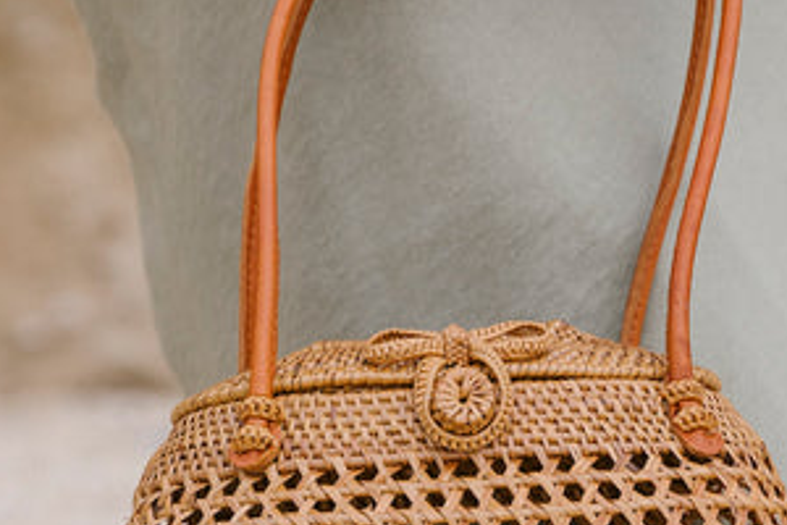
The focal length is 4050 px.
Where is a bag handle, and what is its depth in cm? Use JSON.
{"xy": [644, 269], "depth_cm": 123.8}
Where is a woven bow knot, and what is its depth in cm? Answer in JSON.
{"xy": [463, 339], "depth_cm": 117.7}
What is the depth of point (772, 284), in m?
1.260
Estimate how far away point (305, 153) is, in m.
1.274
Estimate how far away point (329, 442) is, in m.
1.163
